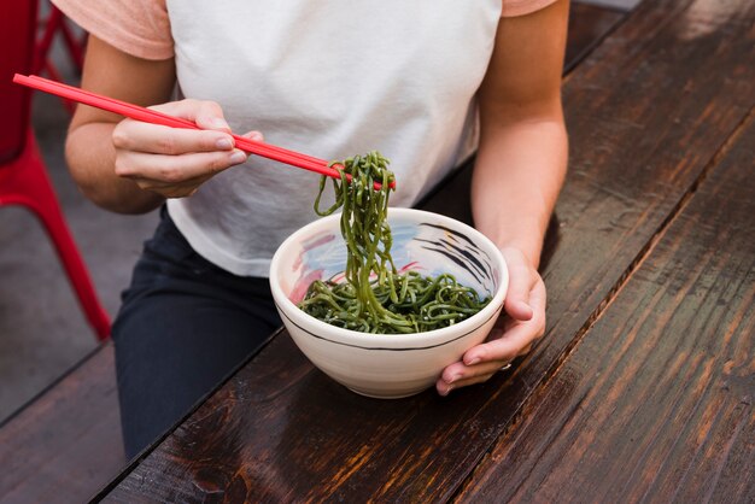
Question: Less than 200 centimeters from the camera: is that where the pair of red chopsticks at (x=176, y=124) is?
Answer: yes

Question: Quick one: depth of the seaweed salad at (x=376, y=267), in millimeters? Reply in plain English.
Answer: From the viewpoint of this photo, the seaweed salad at (x=376, y=267) is 819 millimeters away.

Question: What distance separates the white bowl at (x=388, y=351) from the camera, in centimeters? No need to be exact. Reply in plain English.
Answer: The white bowl at (x=388, y=351) lies at roughly 74 centimeters from the camera.

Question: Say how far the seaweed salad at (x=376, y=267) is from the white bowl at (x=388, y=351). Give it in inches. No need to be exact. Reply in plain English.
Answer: The seaweed salad at (x=376, y=267) and the white bowl at (x=388, y=351) are 4 inches apart.

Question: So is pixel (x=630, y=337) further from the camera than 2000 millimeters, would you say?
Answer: no

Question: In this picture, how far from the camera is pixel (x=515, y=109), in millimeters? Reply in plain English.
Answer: In this image, the depth of pixel (x=515, y=109) is roughly 1024 millimeters.

